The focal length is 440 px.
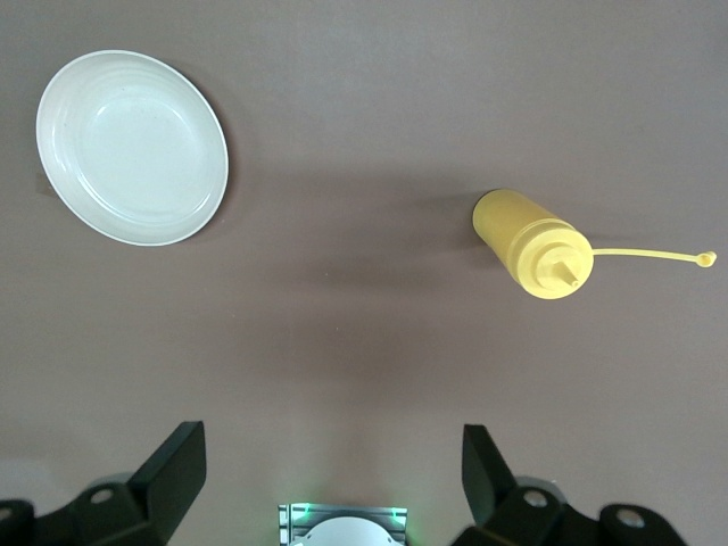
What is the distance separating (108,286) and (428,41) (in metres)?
0.464

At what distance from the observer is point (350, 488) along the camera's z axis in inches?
25.75

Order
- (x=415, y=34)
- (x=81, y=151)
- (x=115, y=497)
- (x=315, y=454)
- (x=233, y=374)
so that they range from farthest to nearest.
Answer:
(x=315, y=454), (x=233, y=374), (x=81, y=151), (x=415, y=34), (x=115, y=497)

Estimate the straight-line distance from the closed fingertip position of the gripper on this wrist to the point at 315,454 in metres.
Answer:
0.512

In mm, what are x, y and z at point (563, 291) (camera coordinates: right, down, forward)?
(158, 14, 353)

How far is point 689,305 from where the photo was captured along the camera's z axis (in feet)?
1.770

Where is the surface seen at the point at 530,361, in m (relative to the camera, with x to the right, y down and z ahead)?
(0.213, 0.112, 0.571)

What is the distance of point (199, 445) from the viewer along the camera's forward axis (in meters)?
0.146

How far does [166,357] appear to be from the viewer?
574 mm

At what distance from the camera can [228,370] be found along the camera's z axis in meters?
0.580

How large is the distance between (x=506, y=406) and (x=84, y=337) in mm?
565

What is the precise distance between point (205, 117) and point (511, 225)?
0.325 meters

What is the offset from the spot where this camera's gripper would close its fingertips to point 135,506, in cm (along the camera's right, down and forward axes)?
(-4.6, -0.2, -5.6)

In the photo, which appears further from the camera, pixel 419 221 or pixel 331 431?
pixel 331 431

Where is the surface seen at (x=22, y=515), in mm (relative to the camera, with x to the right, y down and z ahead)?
(-79, 55, 100)

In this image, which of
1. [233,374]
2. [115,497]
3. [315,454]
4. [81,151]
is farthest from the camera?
[315,454]

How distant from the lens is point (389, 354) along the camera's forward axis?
569mm

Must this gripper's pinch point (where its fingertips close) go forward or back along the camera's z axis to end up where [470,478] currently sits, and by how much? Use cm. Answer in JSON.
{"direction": "back", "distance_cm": 2.6}

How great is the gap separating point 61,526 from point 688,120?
590mm

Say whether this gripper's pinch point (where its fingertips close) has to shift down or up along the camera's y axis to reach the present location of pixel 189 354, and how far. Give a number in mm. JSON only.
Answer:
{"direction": "down", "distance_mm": 44}

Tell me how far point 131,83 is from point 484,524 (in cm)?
50.9

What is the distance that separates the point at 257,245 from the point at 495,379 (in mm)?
351

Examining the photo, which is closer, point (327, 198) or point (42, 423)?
point (327, 198)

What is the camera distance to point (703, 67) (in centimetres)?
44.3

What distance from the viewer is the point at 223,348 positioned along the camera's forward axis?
568 millimetres

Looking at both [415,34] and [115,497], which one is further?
[415,34]

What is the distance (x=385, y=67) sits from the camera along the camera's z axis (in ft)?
1.466
